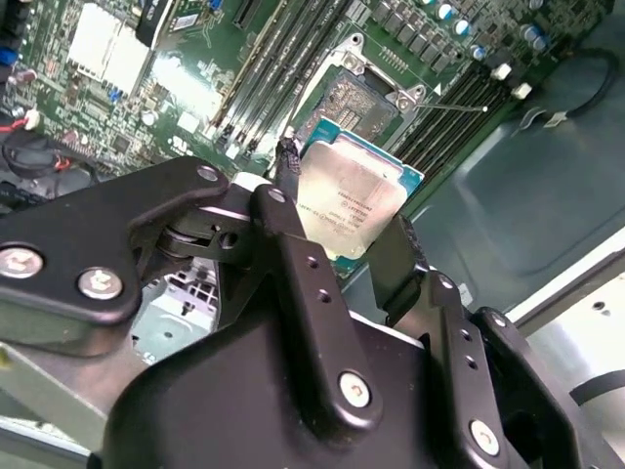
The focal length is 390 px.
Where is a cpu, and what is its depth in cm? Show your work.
Position in the image: (352, 200)
Endpoints: (301, 170), (389, 222)
Apparent span = sqrt((389 - 301)^2 + (222 - 170)^2) = 102 px
Physical span ≈ 4.2 cm
Depth = focal length * physical span / apparent span = 390 * 4.2 / 102 = 16.1 cm
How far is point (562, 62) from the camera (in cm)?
25.5
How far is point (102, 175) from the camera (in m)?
0.316
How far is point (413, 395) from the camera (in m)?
0.080
